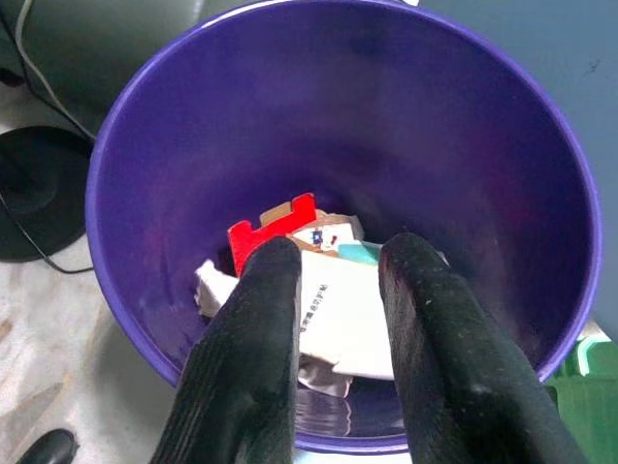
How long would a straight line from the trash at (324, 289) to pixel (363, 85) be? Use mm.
It comes to 178 millimetres.
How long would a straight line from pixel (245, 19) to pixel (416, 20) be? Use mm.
It comes to 109 millimetres.
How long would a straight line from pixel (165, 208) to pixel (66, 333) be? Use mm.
It comes to 559 millimetres.
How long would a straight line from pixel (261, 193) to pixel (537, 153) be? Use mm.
It comes to 234 millimetres.
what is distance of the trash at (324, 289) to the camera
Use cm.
I'd estimate 38.2 centimetres.
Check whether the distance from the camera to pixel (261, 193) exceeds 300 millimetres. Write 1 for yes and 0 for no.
1
